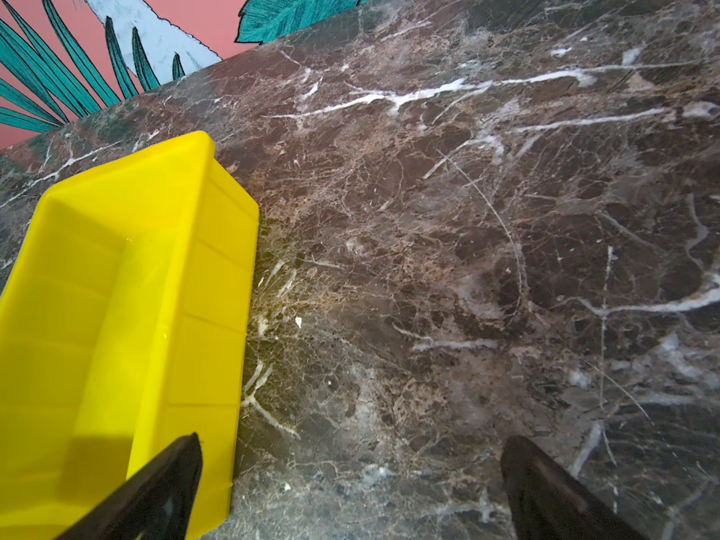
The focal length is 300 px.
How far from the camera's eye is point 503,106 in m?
0.23

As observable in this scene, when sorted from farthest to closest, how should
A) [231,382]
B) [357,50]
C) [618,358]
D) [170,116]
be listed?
[170,116] → [357,50] → [231,382] → [618,358]

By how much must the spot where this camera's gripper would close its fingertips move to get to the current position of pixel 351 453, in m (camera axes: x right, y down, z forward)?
(0.000, 0.046, 0.079)

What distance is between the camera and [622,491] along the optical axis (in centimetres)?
13.5

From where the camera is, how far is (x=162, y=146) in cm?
20.8

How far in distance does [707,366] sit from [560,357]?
0.186 feet

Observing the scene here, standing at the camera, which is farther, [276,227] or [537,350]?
[276,227]

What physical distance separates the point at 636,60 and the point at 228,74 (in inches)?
14.74

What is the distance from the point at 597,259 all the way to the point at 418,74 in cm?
19.1

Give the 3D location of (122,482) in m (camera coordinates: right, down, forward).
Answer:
(-0.171, 0.142, 0.206)

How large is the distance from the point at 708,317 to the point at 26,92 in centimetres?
80.0

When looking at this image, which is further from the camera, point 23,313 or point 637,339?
point 23,313

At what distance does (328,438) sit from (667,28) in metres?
0.33

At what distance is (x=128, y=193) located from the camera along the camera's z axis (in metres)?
0.23

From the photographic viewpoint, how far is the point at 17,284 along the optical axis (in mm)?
214

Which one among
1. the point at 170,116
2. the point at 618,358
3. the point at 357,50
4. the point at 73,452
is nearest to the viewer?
the point at 618,358

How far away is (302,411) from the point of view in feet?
0.62

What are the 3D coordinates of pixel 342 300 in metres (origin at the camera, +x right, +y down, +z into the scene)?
(-0.013, 0.020, 0.208)

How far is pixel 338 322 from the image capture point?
0.669 feet

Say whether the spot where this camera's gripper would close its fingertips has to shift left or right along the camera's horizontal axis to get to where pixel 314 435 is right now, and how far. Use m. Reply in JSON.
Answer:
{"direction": "left", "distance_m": 0.023}

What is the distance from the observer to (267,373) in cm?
20.6

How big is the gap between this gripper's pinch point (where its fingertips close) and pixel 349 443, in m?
0.09

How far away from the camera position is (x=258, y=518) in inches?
6.87

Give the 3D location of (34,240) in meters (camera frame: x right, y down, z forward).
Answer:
(-0.255, -0.022, 0.227)

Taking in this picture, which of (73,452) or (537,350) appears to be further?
(73,452)

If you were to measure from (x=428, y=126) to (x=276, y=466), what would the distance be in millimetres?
247

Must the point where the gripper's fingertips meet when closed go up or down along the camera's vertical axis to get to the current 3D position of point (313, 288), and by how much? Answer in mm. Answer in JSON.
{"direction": "up", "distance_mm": 40}
